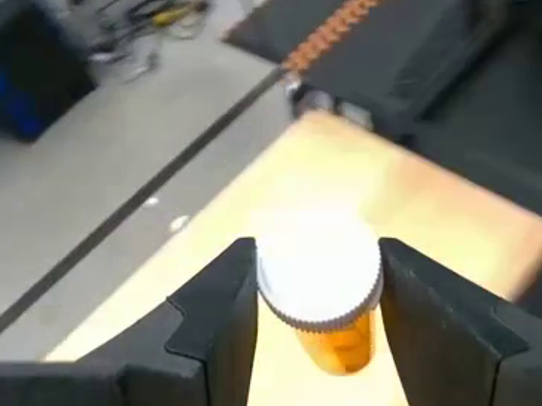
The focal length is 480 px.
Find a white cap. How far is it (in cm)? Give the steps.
Pixel: (319, 249)
Edges: (317, 210), (322, 330)
Size in pixels = sqrt((322 - 317)**2 + (330 - 210)**2) = 120 px
Physical size ~ 2.4 cm
Distance = focal length * physical size / size in pixels = 480 * 2.4 / 120 = 9.6 cm
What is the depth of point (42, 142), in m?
2.20
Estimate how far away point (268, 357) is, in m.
0.27
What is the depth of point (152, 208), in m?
1.74
